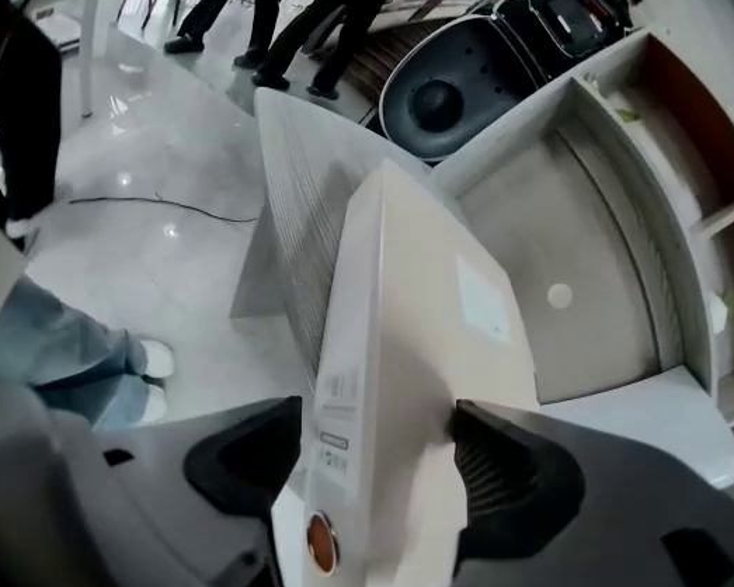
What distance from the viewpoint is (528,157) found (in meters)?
0.338

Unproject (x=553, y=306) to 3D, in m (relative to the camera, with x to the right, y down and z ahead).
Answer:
(0.380, 0.025, 0.344)

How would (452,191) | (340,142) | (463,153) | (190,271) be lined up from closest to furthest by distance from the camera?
1. (340,142)
2. (463,153)
3. (452,191)
4. (190,271)

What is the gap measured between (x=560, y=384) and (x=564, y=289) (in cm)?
20.3

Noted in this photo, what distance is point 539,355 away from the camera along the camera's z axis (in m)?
0.366

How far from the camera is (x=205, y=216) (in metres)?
0.726

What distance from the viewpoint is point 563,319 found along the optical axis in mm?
330

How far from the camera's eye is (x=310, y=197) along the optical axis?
0.172 m

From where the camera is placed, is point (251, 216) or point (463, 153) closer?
point (463, 153)

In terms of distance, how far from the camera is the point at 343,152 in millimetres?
232

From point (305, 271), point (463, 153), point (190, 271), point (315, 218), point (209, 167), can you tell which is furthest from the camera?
point (209, 167)

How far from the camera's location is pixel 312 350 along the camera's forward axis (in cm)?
12.4

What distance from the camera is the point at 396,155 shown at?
34.8 cm

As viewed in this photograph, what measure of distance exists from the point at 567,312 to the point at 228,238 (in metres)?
1.091

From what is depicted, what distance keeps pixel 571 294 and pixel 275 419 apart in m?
0.504

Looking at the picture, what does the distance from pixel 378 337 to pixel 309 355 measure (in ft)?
0.203

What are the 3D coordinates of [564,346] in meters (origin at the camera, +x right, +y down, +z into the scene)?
(0.405, 0.106, 0.327)

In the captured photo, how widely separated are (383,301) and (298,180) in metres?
0.148

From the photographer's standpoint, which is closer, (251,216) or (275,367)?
(275,367)

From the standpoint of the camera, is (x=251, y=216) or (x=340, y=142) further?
(x=251, y=216)

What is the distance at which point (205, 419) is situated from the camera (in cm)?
5.2

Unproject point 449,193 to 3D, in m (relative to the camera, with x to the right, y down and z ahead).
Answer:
(0.191, -0.236, 0.448)

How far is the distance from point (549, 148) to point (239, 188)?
3.659ft
